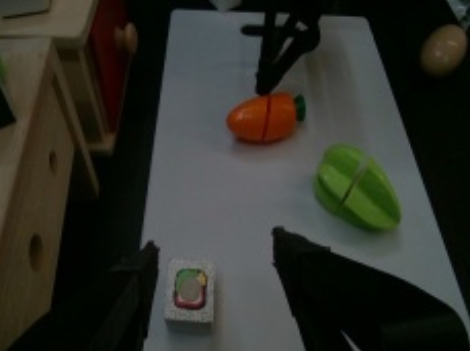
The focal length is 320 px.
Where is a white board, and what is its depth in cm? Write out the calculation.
Pixel: (214, 202)
Edge pixels: (148, 190), (423, 190)
Size in the image = 423 - 148 = 275 px
Physical size ≈ 25.1 cm
Depth = focal length * physical size / size in the image = 320 * 25.1 / 275 = 29.2 cm
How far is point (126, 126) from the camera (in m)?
0.325
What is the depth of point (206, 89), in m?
0.347
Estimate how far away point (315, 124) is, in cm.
32.6
